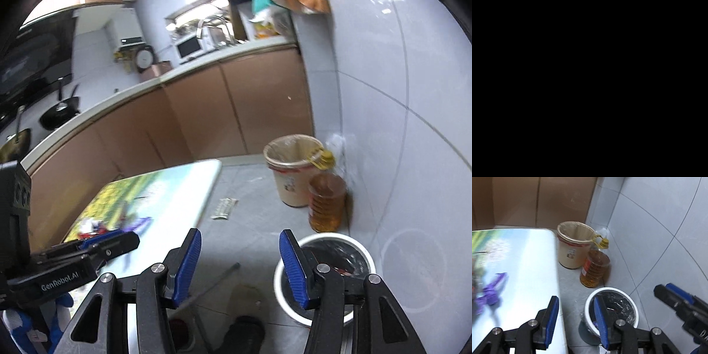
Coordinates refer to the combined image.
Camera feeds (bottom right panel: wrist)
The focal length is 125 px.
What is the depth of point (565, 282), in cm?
84.3
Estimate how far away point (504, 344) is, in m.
0.060
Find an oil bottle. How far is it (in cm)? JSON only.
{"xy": [594, 269], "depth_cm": 74.3}
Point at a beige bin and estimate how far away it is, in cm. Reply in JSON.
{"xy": [573, 247], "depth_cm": 77.5}
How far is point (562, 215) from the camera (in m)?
1.031
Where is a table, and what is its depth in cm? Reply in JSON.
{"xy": [530, 272], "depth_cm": 27.7}
